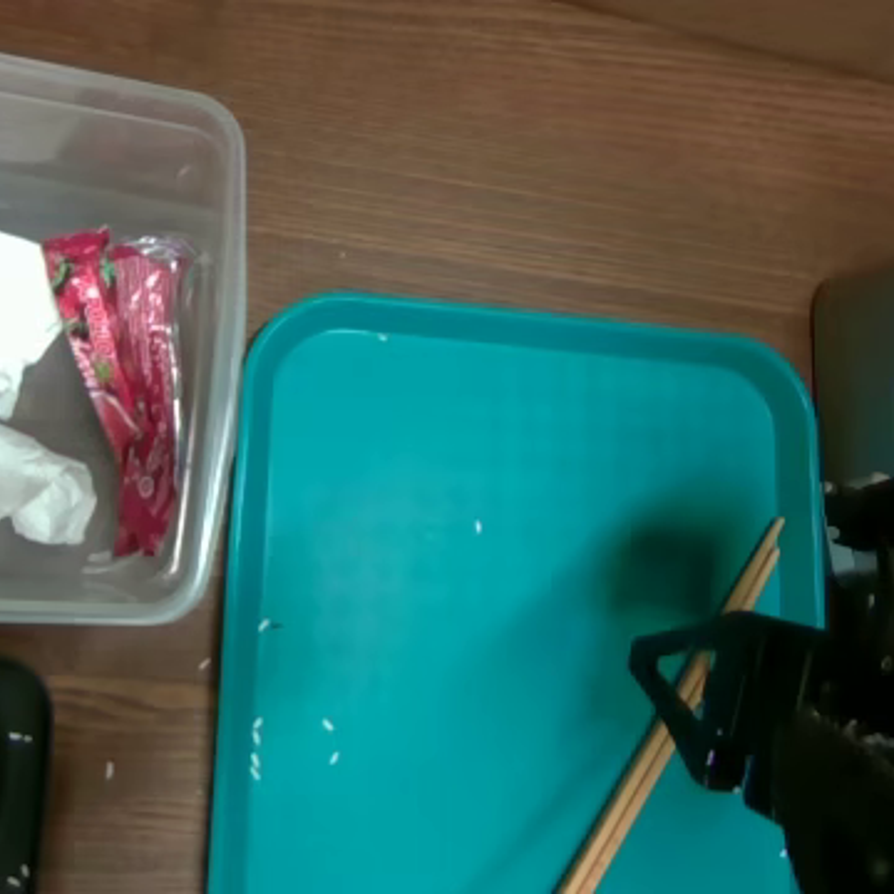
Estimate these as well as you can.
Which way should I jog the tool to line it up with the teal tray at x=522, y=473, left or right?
right
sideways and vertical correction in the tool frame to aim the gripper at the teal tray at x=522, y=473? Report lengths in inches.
right 2.5 inches; down 4.5 inches
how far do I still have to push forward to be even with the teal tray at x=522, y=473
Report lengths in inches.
approx. 11.1 inches
